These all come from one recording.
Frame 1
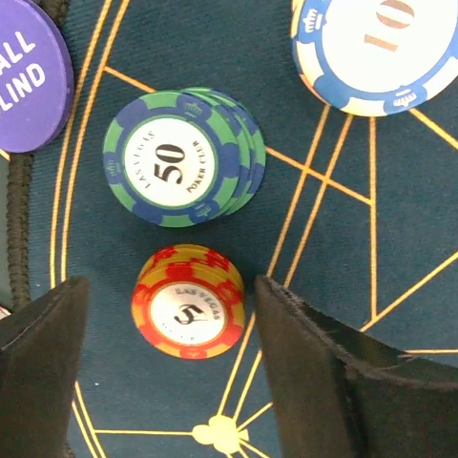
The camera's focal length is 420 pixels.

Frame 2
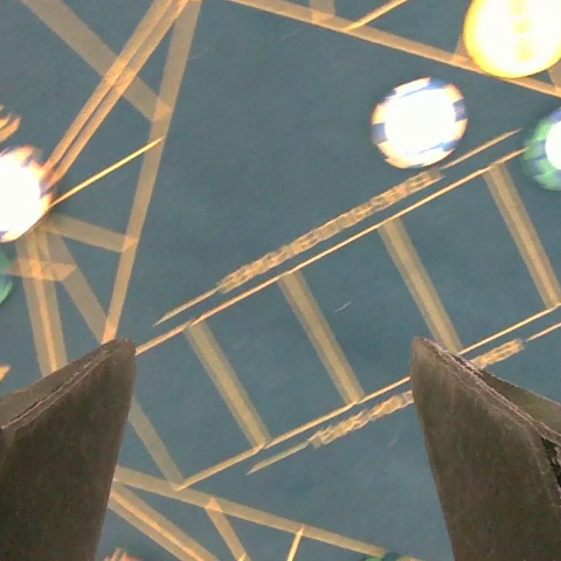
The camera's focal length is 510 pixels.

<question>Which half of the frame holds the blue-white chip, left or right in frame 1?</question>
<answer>right</answer>
